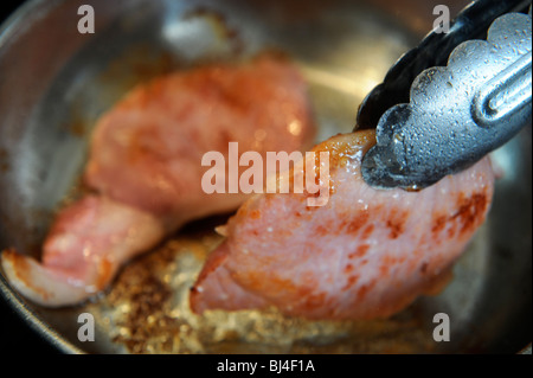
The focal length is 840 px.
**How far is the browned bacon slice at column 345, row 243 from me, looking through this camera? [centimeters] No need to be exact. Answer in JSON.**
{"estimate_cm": 30}

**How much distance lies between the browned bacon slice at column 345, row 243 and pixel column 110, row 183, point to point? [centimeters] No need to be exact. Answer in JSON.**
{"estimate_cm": 11}

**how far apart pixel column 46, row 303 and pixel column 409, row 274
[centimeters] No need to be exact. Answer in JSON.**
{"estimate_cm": 14}

